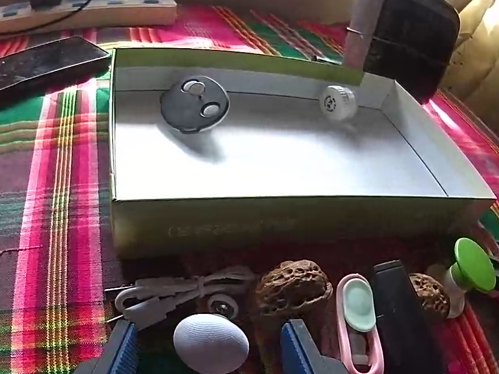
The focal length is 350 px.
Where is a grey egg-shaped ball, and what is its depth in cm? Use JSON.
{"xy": [210, 344], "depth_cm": 11.0}
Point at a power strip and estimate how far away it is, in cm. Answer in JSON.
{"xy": [140, 9], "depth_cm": 32.4}
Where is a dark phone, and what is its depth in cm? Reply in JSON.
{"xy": [53, 65], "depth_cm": 23.1}
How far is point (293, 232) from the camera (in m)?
0.153
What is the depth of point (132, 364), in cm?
10.8
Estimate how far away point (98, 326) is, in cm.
12.7
